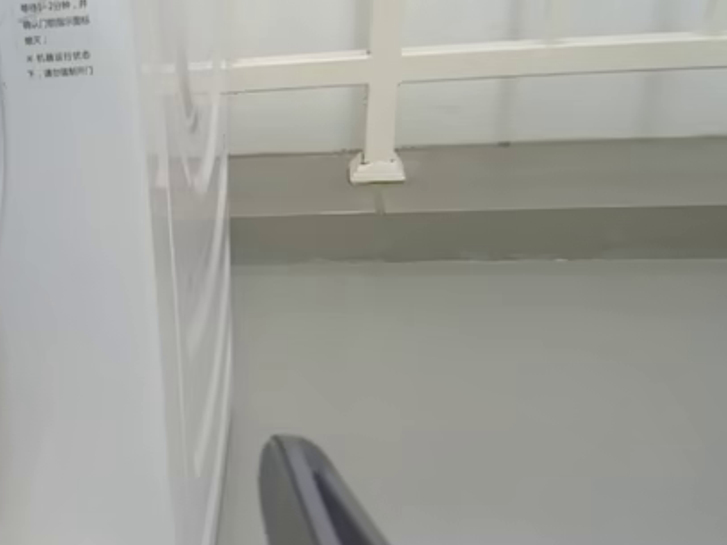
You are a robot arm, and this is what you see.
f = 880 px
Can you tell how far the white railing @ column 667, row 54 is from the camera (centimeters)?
That's 132.6 centimetres.
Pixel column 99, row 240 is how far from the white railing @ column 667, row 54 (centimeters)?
Approximately 108.0 centimetres.
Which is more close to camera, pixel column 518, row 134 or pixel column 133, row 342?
It looks like pixel column 133, row 342 is nearer.
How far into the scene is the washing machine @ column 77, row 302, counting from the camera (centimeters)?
Roughly 40.1 centimetres from the viewpoint.
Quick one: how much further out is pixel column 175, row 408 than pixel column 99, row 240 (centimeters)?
Approximately 7.1 centimetres.
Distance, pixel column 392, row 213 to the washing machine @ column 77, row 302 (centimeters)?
Around 86.0 centimetres, point to point.
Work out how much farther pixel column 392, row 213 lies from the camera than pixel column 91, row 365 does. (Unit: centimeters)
Pixel column 392, row 213 is farther by 82.6 centimetres.
